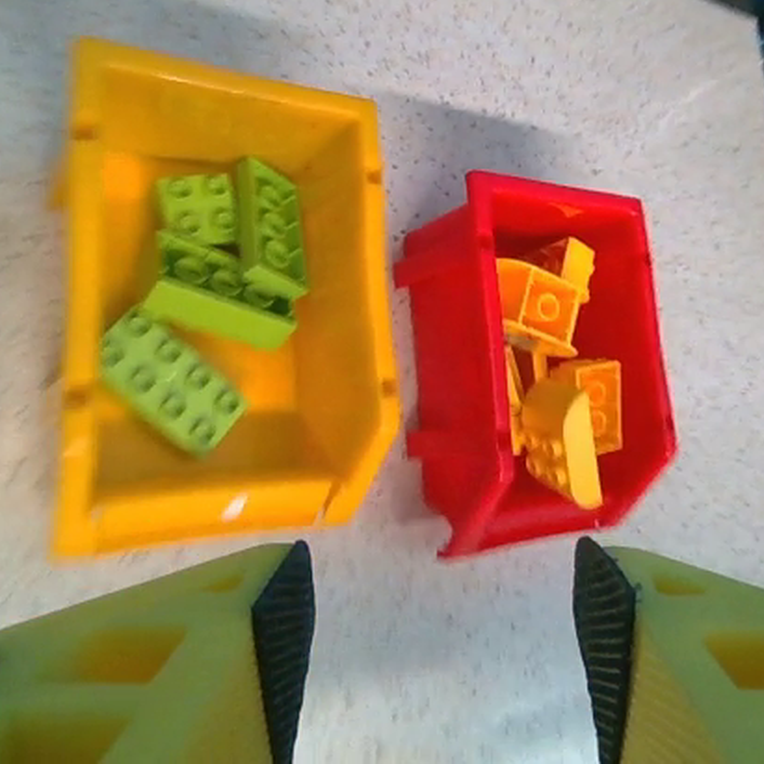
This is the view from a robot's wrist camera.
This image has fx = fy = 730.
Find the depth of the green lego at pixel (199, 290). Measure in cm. 28.9 cm
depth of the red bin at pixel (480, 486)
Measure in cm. 32.3 cm
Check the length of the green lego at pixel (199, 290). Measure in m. 0.059 m
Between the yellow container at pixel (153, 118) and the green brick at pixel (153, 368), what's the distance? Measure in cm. 10.0 cm
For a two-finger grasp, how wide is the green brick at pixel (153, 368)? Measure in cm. 3.3 cm
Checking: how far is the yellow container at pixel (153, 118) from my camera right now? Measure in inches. 11.2 in
